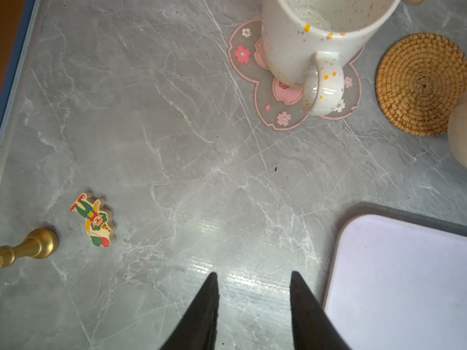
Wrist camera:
**To aim at the pink flower coaster at 282,114, where should the TCP go, across and up or down, in millimetres?**
Move 29 mm to the right and 43 mm up to align with the pink flower coaster at 282,114.

**Distance the end effector must still advance to come level with the tan woven coaster at 423,75, in millimetres?**
177 mm more.

**Lining up with the tan woven coaster at 423,75 — what's the left/right and up/down move for the gripper, in millimetres?**
Needs 187 mm to the right and 79 mm up to point at the tan woven coaster at 423,75.

**side-to-side offset of the clown cutout at 99,225 from fingertips
Use millimetres.**
About 162 mm to the left.

**how far do the fingers have to go forward to get to the pink flower coaster at 282,114
Use millimetres.**
156 mm more.

**In the direction the fingers point, how far is the clown cutout at 99,225 ahead of the jaws, in millimetres?**
About 96 mm, forward only.

**Approach-axis distance from fingertips to the white speckled mug at 315,33, please. Use millimetres.**
That'd be 83 mm.

**To line the hand up with the white speckled mug at 315,33, how far left or right, and how far up or down, in millimetres?**
Slide 37 mm to the right and 105 mm up.

